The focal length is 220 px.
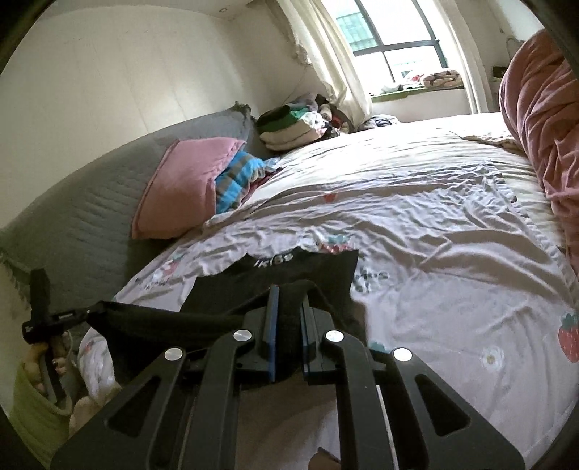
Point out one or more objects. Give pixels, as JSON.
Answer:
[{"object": "padded grey headboard", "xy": [91, 202]}]

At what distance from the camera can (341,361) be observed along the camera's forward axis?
2.55 inches

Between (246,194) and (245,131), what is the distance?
3.254 ft

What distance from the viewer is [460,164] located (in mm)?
519

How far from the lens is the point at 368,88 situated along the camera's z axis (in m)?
2.085

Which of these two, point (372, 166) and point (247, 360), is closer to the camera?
point (247, 360)

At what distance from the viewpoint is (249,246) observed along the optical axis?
621 millimetres

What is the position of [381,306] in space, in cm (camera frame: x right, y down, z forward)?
(13.9, 10.2, 29.7)

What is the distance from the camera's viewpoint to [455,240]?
31.0cm

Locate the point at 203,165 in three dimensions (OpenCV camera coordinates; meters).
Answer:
(-0.379, -0.327, 0.917)

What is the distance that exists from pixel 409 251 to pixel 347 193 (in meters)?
0.316

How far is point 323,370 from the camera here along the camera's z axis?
0.206ft

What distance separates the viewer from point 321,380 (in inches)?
2.50

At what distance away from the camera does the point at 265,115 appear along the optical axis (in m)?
1.789

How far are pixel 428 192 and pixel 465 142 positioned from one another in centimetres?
53.2

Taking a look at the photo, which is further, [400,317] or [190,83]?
[190,83]

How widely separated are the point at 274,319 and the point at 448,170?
2.214 ft
